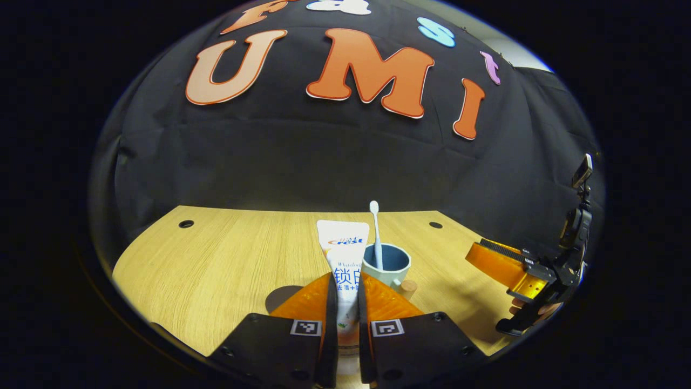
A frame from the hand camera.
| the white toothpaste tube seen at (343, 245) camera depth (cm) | 13.5 |
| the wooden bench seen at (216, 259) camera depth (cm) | 29.4 |
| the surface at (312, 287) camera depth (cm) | 10.4 |
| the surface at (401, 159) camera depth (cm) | 56.5 |
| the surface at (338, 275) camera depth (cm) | 11.3 |
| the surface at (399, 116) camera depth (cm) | 48.0 |
